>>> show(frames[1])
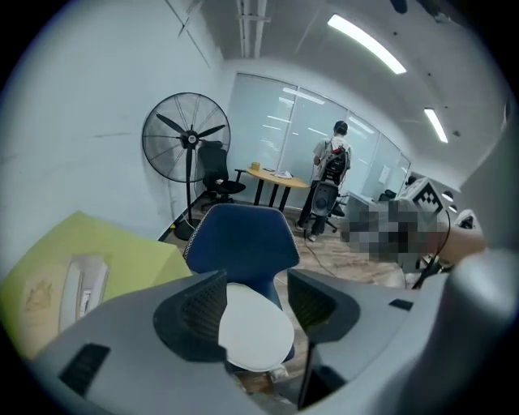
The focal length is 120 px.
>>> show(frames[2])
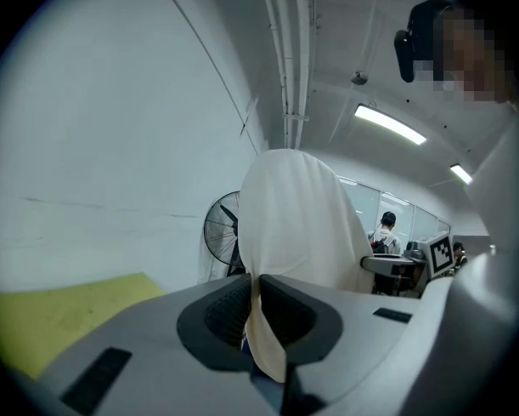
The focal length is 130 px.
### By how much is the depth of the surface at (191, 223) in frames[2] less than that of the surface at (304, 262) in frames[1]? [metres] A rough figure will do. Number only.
0.4

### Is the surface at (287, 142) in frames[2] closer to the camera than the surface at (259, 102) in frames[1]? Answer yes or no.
No

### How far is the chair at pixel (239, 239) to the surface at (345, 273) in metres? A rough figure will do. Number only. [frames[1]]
1.6

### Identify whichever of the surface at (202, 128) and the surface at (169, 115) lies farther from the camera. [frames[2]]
surface at (202, 128)

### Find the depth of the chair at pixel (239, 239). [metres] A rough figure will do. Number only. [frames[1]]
0.4

